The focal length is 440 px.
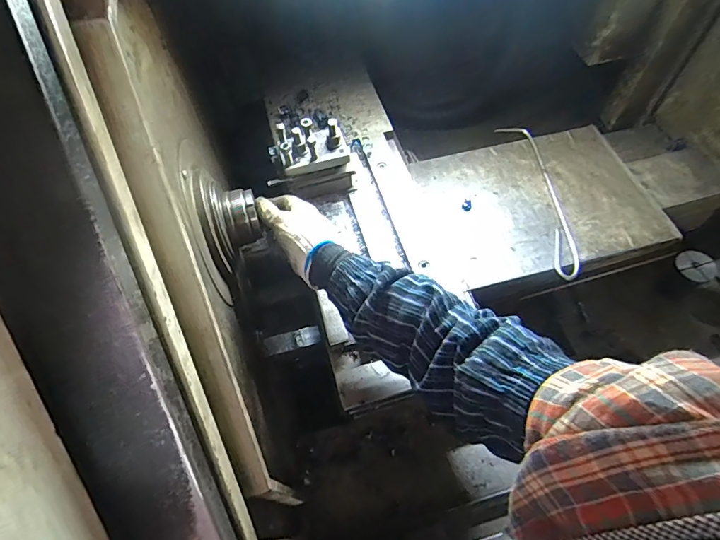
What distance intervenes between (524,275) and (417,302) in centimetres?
34.6

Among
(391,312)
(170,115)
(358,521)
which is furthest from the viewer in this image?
(358,521)

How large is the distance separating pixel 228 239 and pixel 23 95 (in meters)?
0.37

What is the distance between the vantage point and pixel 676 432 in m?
0.20

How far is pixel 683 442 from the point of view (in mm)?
198

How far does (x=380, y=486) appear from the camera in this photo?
2.502 feet

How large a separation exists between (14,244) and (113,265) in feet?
0.15

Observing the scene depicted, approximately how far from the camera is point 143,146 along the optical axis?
1.030ft

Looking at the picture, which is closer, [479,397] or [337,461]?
[479,397]

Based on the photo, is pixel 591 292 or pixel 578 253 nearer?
pixel 578 253

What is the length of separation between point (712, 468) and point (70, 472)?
0.31 meters

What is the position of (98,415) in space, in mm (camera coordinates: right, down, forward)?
(-155, 86, 261)

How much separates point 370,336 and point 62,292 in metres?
0.30

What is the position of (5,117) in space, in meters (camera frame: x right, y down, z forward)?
(-0.169, -0.072, 0.209)

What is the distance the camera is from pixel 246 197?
590mm

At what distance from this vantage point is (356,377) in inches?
22.20

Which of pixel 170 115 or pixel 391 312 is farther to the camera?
pixel 170 115

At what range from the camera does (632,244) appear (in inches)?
29.67

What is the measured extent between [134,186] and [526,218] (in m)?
0.65

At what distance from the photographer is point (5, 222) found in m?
0.22

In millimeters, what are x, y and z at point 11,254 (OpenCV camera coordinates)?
(-177, -8, 223)

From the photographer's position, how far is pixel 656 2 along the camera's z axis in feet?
2.84

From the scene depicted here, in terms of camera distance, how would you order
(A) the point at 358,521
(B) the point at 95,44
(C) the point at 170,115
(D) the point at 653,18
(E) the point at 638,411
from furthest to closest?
1. (D) the point at 653,18
2. (A) the point at 358,521
3. (C) the point at 170,115
4. (B) the point at 95,44
5. (E) the point at 638,411
